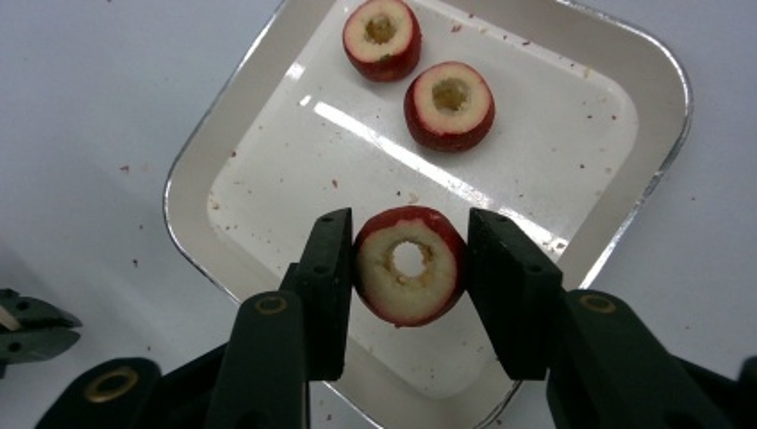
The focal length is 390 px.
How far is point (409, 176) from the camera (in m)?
0.149
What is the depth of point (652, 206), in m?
0.130
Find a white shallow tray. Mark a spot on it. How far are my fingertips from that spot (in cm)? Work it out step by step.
Where the fingertips would meet: pixel (408, 236), depth ≈ 11.2 cm
White shallow tray: pixel (300, 151), depth ≈ 16.3 cm
Ahead = object depth - fingertip depth = 16.3 - 11.2 = 5.1 cm
Right of the fingertips ≈ -4.1 cm
Down from the fingertips ≈ -3.3 cm
Total distance = sqrt(ahead^2 + right^2 + down^2) = sqrt(5.1^2 + (-4.1)^2 + (-3.3)^2) = 7.3 cm
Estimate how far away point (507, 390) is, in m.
0.114
